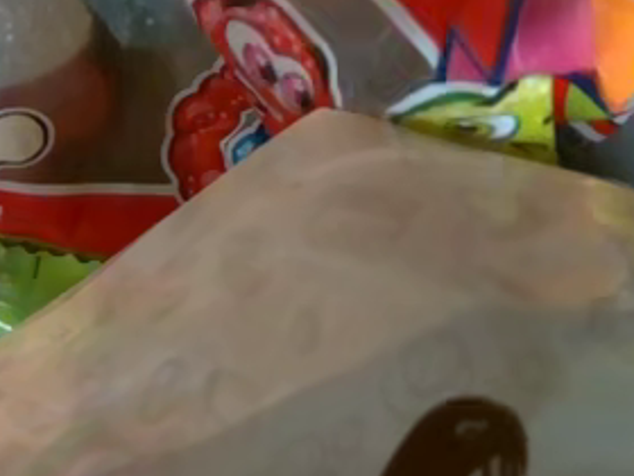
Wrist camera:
In this picture, how far from the camera is pixel (x=587, y=94)? [millimeters] Number only.
90
quick check: pixel (x=465, y=125) or pixel (x=155, y=200) closer to cam?
pixel (x=465, y=125)
What is the depth value of pixel (x=632, y=166)? [millimeters] Number only.
97
i need the depth for pixel (x=612, y=148)
[millimeters] Number only.
97
